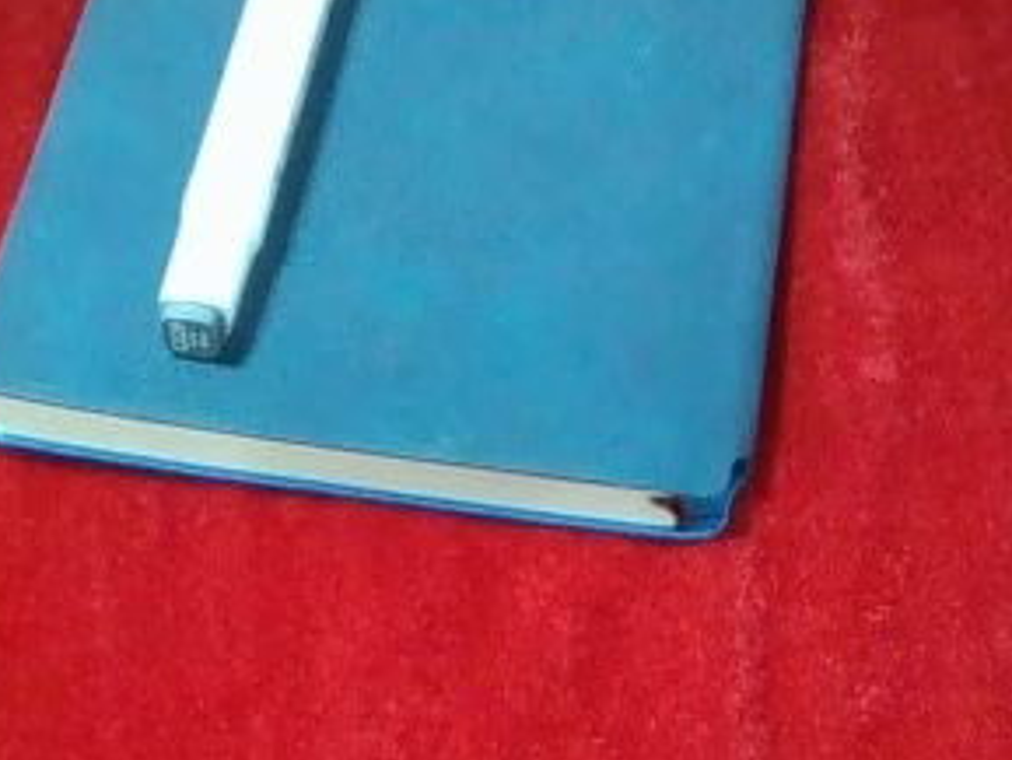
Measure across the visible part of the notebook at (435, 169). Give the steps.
True span ≈ 15.7 cm
Opposite edges: (46, 122), (783, 211)
Apparent span = √((783 − 46)² + (211 − 122)²) = 742 px
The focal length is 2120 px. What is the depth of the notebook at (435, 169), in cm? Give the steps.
Depth = focal length × true span / apparent span = 2120 × 15.7 / 742 = 44.9 cm
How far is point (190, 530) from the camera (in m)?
0.425
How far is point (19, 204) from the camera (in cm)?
44.4
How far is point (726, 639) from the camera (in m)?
0.409
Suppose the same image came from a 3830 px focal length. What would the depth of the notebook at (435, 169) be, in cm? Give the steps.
Depth = focal length × true span / apparent span = 3830 × 15.7 / 742 = 81.0 cm
